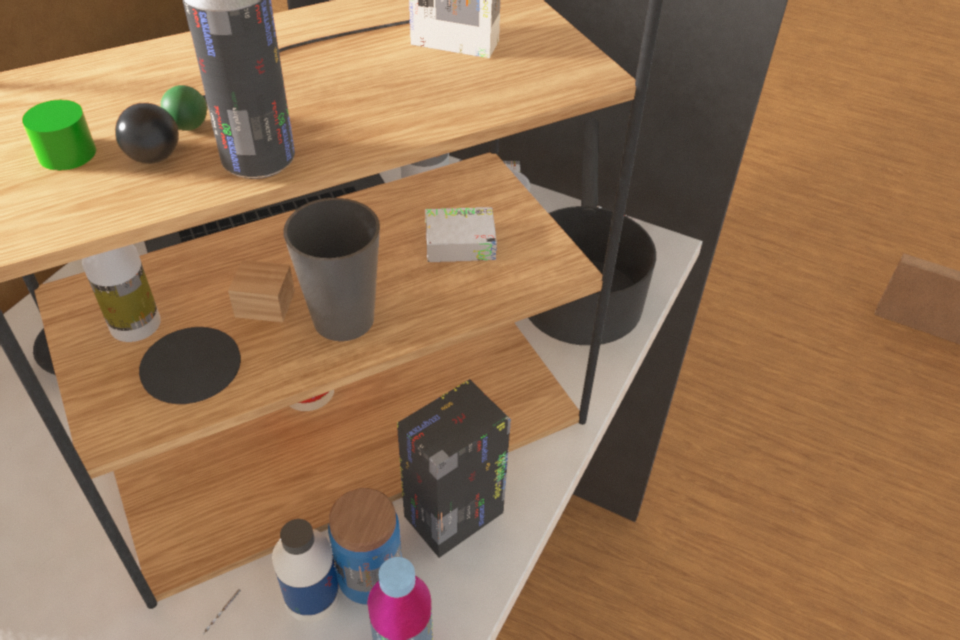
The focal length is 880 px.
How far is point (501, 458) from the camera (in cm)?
88.3
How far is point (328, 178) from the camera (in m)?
0.638
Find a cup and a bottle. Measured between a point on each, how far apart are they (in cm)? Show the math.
Cup: at (339, 279), depth ≈ 75.3 cm
Bottle: at (400, 603), depth ≈ 74.2 cm
Gap across the image ≈ 27.8 cm
Depth gap = 75.3 - 74.2 = 1.1 cm
Straight-line distance = sqrt(gap across the image^2 + depth gap^2) = sqrt(27.8^2 + 1.1^2) = 27.8 cm
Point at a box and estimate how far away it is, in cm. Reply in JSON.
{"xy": [453, 466], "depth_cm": 82.7}
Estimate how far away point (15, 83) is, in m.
0.706
